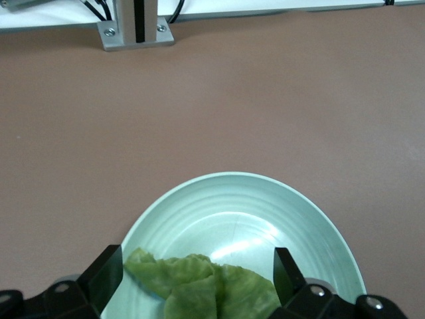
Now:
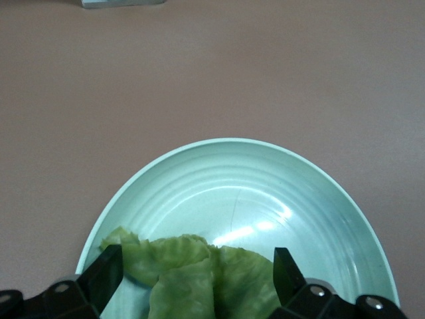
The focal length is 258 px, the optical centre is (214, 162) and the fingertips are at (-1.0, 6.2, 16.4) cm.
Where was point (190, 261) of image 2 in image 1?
[197, 277]
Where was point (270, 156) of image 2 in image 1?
[265, 186]
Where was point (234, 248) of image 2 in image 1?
[234, 266]
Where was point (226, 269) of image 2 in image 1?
[227, 284]
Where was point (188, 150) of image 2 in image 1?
[196, 182]
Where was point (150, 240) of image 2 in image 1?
[164, 259]
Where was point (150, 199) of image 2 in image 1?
[163, 223]
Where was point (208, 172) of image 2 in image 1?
[212, 199]
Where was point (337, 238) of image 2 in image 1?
[320, 258]
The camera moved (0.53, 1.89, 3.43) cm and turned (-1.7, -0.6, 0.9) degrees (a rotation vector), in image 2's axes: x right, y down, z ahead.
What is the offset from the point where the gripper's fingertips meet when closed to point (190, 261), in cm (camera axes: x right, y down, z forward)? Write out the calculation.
In image 1: (197, 277)
Lens distortion: small
Without the rotation = (197, 277) rotated by (1.7, 0.6, -0.9) degrees = (202, 268)
Shift in x = 202 - 190 = 12 px
Pixels from centre = 202 - 214 = -12 px
Depth = (focal length * move right - pixels from centre * move ahead) / shift = (258 * 0.53 - (-12) * 3.43) / 12 = (136.74 - (-41.16)) / 12 = 177.9 / 12 = 14.8 cm
Right of the camera = (x - centre x) * depth / focal length = (190 - 214) * 14.8 / 258 = -1.4 cm
Down from the camera = (y - centre y) * depth / focal length = (261 - 162) * 14.8 / 258 = 5.7 cm
Offset = (right, down, depth) - fingertips = (-1.4, 5.7, 14.8) - (-1.0, 6.2, 16.4) = (-0.4, -0.5, -1.6) cm
Would closing now pinch that exact spot? yes
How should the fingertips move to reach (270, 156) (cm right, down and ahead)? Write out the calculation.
In image 1: (265, 186)
Lens distortion: small
Without the rotation = (265, 186) rotated by (1.7, 0.6, -0.9) degrees = (268, 178)
Shift in y = 178 - 156 = 22 px
Pixels from centre = 178 - 162 = 16 px
Depth = (focal length * move down - pixels from centre * move ahead) / shift = (258 * 1.89 - 16 * 3.43) / 22 = (487.62 - 54.88) / 22 = 432.74 / 22 = 19.7 cm
Right of the camera = (x - centre x) * depth / focal length = (270 - 214) * 19.7 / 258 = 4.3 cm
Down from the camera = (y - centre y) * depth / focal length = (156 - 162) * 19.7 / 258 = -0.5 cm
Offset = (right, down, depth) - fingertips = (4.3, -0.5, 19.7) - (-1.0, 6.2, 16.4) = (5.3, -6.7, 3.3) cm
Would closing now pinch that exact spot? no
